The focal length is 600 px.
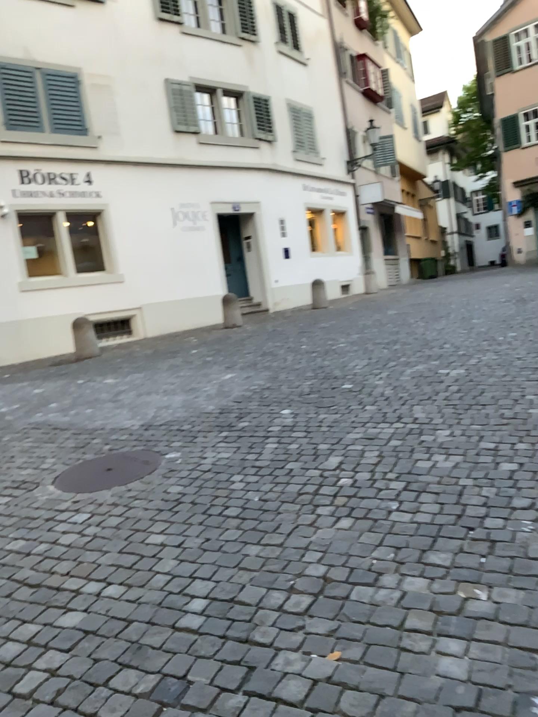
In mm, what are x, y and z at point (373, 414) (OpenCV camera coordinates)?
(785, 478, 4492)

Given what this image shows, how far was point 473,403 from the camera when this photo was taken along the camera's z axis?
432 centimetres

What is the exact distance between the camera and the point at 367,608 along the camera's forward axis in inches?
86.3

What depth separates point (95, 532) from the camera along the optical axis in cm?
319

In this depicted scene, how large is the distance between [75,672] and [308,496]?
59.2 inches

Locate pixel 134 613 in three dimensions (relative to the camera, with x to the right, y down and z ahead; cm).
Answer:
(-53, 105, 240)

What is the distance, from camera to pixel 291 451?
158 inches

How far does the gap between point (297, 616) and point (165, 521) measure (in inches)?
47.0

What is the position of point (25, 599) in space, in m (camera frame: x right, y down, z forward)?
(-1.06, 1.09, 2.64)

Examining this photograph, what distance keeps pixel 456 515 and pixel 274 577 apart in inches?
35.4

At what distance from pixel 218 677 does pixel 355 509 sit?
1249 mm

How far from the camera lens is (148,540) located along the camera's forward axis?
2.99 metres

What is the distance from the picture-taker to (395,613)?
6.99ft

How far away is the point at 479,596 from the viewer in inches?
84.6

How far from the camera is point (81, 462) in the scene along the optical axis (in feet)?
14.4

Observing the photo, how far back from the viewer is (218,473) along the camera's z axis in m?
3.81

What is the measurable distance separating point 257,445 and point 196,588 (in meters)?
1.78
